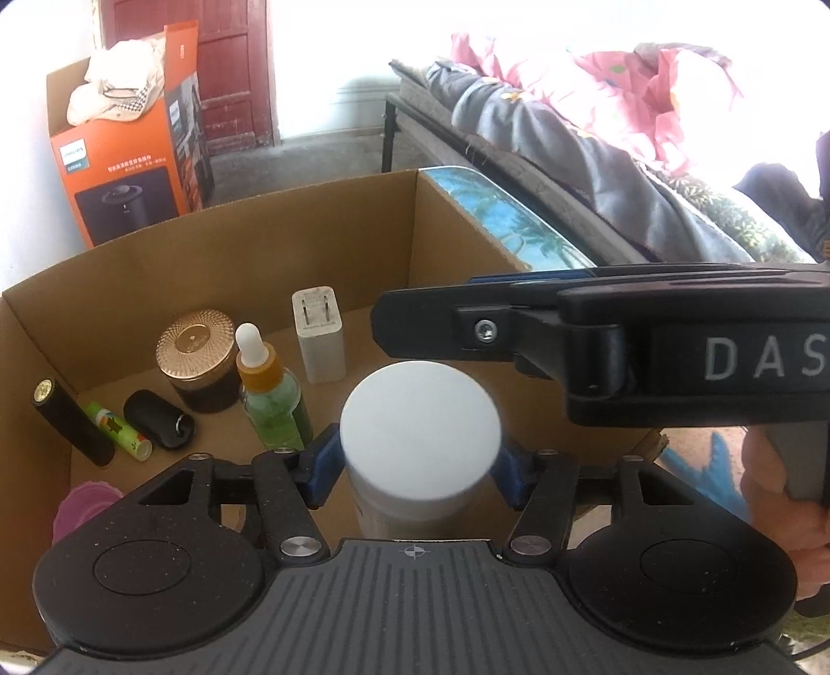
**Question:** If the gripper were lined up over the white charger plug but meant to reach the lip balm, which way should it shift in the image, left or right?
**Answer:** left

**Question:** A tight bounding box around the white charger plug must grow to also include the lip balm. Which side edge has to be pushed outward, the left or right one?
**Answer:** left

**Question:** Is the claim 'the cardboard box @ 208,250 is not on the right side of the photo' correct?
**Answer:** yes

**Question:** The cardboard box @ 208,250 should sit in the middle of the final image. Trimming is not allowed, only adding canvas: which side, left or right?
**Answer:** left

